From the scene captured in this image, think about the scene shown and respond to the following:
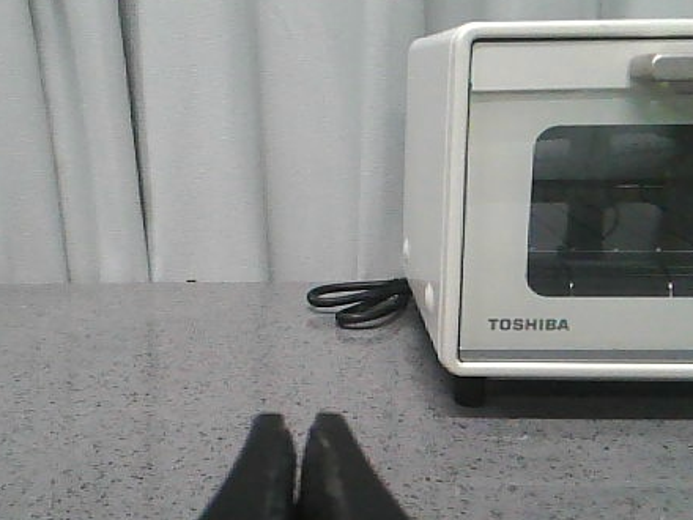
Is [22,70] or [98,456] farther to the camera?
[22,70]

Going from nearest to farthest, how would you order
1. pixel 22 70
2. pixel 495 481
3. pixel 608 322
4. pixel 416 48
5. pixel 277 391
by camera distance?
pixel 495 481, pixel 608 322, pixel 277 391, pixel 416 48, pixel 22 70

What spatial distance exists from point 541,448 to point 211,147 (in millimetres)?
386

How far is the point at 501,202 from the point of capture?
0.40 meters

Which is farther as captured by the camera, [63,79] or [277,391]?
[63,79]

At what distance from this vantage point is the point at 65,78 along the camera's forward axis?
25.11 inches

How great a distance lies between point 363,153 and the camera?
0.67 m

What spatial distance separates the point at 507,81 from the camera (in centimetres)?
38.0

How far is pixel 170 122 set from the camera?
2.118 feet

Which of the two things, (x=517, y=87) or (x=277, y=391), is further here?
(x=277, y=391)

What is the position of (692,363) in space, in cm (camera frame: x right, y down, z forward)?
(17.1, 5.1, 40.0)

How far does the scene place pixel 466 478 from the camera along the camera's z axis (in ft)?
1.19

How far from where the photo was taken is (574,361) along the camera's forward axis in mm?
403

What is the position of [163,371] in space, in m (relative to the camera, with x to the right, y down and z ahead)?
(-0.116, 0.070, 0.484)

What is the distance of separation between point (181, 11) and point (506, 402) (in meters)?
0.40

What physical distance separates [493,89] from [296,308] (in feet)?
0.92

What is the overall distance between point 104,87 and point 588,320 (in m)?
0.43

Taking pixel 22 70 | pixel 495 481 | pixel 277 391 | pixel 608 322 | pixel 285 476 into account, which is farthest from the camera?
pixel 22 70

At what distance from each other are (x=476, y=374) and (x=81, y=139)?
41.1cm

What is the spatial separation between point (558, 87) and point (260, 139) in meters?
0.34

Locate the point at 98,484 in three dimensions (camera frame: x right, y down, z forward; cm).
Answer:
(-11.4, 10.3, 35.3)

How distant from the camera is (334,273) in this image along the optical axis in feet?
2.29

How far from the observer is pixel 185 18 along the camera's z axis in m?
0.63
